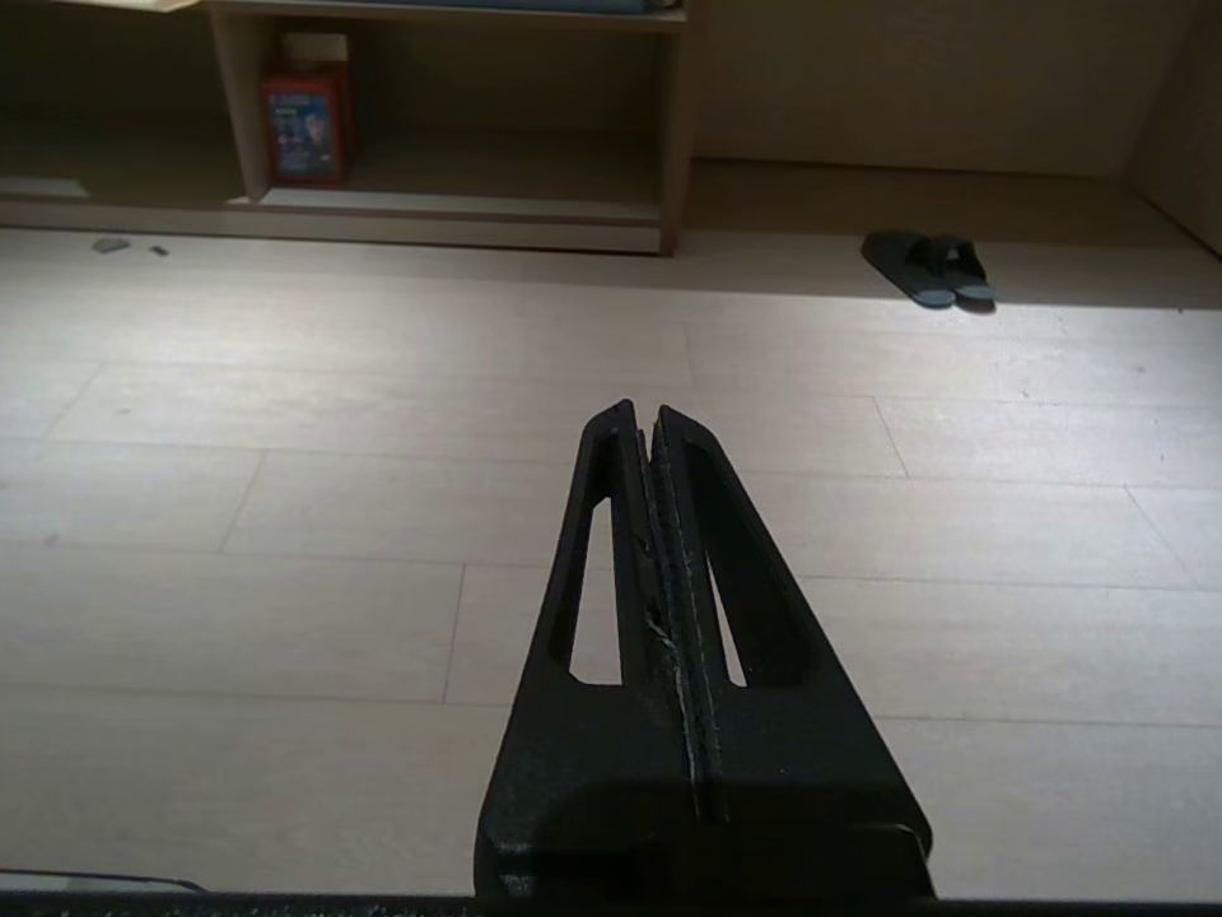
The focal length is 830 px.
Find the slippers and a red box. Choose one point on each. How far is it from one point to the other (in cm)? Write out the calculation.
Slippers: at (931, 266), depth ≈ 160.5 cm
Red box: at (304, 122), depth ≈ 157.6 cm
Offset across the image ≈ 124.6 cm
Depth offset = 160.5 - 157.6 = 2.9 cm
Distance = sqrt(offset across the image^2 + depth offset^2) = sqrt(124.6^2 + 2.9^2) = 124.6 cm
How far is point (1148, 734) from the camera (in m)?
0.860
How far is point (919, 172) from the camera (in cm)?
202.2
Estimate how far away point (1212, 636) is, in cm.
96.4
